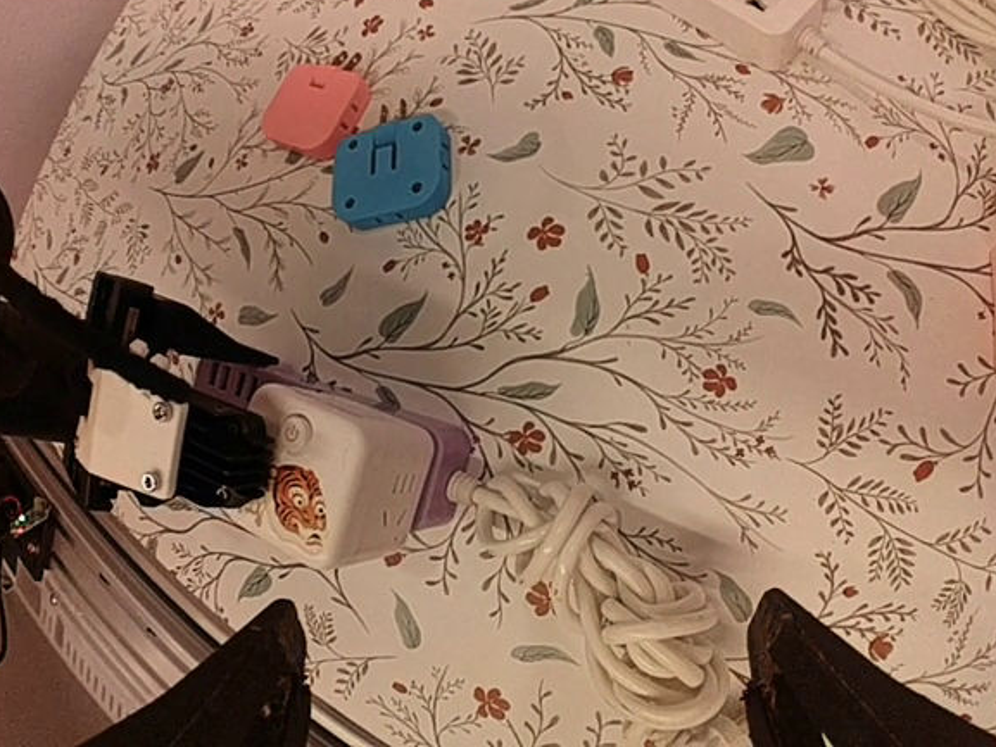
If a tool sits on the right side of the blue plug in the camera's view and pushes it sideways, will the blue plug move away from the gripper?
yes
Would someone who claims the pink socket cube located at [318, 107] lies left of the image centre be mistaken?
no
The pink socket cube located at [318, 107] would end up on which side, left or right, if the picture were turned through 180°?
right
